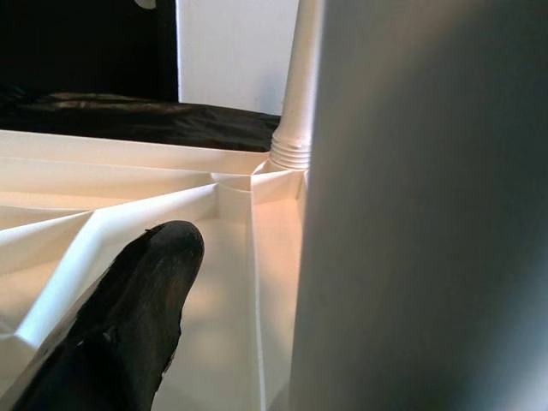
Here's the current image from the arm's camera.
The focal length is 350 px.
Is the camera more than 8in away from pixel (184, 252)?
Nope
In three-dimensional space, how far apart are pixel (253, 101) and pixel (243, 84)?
I'd say 1.2in.
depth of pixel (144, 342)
2.6in from the camera.
